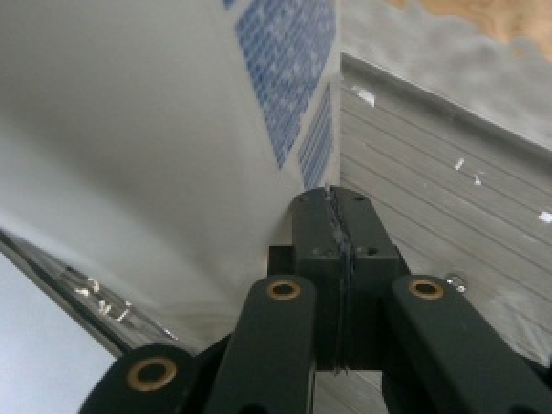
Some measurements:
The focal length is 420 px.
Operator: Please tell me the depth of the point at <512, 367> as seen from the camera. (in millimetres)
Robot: Approx. 53mm.
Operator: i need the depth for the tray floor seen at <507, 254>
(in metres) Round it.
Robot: Approx. 0.15m.
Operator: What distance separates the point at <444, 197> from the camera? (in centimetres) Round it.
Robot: Approx. 17cm.
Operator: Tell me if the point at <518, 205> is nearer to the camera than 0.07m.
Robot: No.
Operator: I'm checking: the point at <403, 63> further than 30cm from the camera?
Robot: No.
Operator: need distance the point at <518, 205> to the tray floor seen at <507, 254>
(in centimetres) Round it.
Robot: Approx. 2cm.
